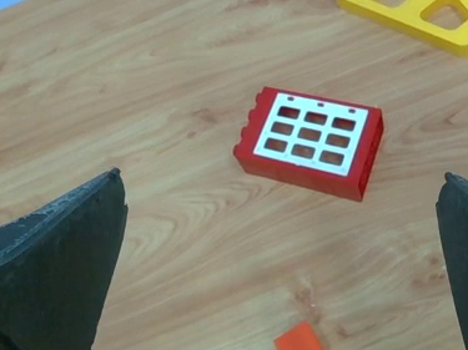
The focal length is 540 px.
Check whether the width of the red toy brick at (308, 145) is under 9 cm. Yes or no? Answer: yes
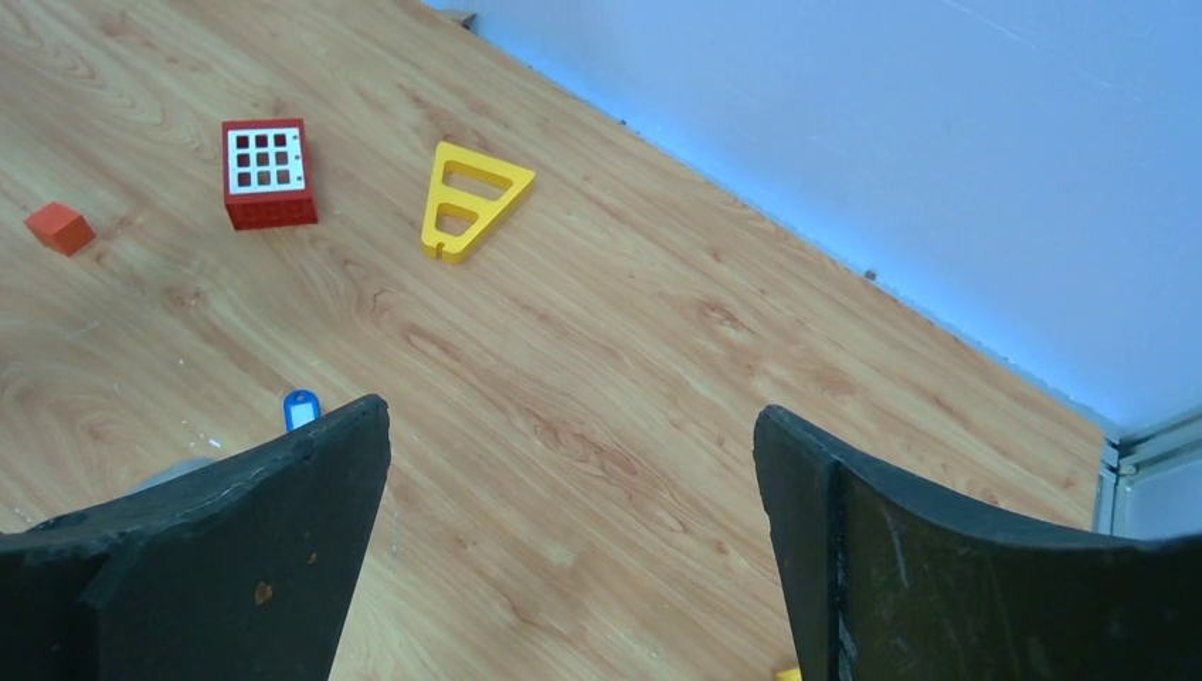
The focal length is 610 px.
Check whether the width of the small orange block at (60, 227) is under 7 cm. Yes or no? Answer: yes
